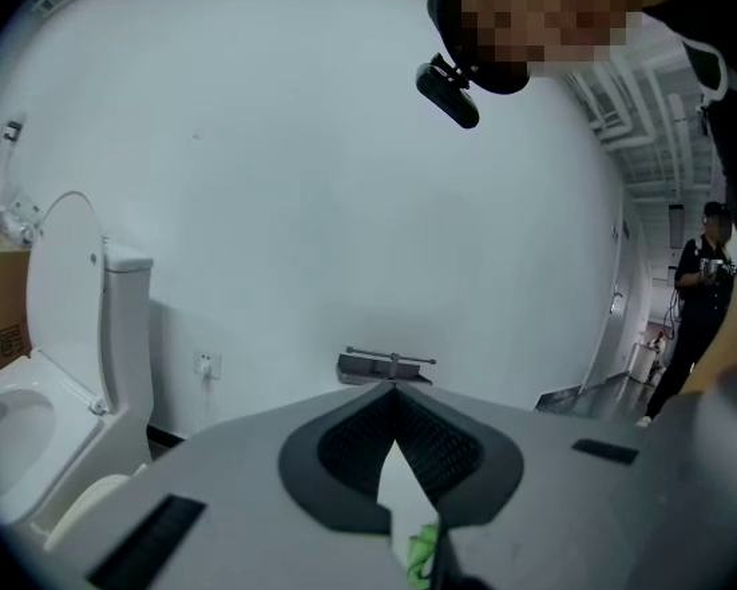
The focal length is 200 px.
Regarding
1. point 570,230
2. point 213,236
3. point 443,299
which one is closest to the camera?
point 213,236

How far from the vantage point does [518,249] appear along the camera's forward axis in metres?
0.684

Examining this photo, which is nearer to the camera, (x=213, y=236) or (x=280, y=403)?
(x=213, y=236)

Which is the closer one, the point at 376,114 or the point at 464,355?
the point at 376,114

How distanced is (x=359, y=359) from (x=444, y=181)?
2.046 feet

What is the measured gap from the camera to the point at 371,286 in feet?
1.867

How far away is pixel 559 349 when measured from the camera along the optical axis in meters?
0.916

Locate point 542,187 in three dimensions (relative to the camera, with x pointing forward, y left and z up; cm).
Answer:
(67.5, -80.6, 50.1)

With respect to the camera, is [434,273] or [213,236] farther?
[434,273]

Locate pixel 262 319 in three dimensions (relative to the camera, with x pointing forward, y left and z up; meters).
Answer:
(0.516, 0.284, -0.066)

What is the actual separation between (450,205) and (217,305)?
74.5 cm

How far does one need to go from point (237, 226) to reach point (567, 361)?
190.3cm

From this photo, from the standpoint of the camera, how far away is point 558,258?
772mm

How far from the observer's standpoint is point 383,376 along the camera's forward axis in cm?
56.2

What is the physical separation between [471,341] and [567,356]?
1024mm

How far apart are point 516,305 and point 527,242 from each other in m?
0.277

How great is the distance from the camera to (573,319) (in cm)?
91.3

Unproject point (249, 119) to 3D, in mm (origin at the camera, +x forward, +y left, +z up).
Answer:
(406, 339, 474)

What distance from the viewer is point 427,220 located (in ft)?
1.876

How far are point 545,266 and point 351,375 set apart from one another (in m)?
0.973

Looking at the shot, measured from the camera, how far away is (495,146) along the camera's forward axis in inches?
22.94

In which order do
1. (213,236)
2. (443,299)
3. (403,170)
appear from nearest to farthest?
(213,236) → (403,170) → (443,299)

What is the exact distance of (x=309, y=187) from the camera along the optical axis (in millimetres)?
484
